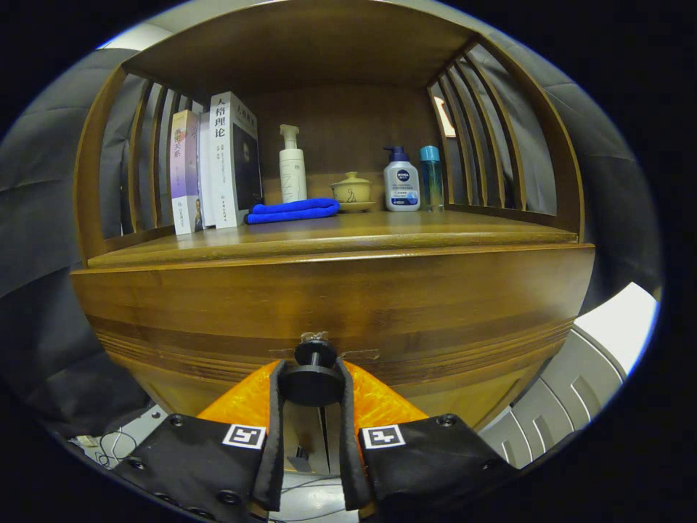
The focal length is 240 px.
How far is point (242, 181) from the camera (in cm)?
34.1
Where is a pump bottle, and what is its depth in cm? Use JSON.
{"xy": [291, 165], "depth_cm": 36.1}
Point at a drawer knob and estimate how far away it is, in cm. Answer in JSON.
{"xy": [311, 383], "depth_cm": 11.1}
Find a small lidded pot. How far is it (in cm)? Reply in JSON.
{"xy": [353, 190], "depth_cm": 37.7}
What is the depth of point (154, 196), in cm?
29.4
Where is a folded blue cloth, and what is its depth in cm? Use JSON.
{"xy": [292, 211], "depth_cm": 32.9}
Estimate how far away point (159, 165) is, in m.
0.295
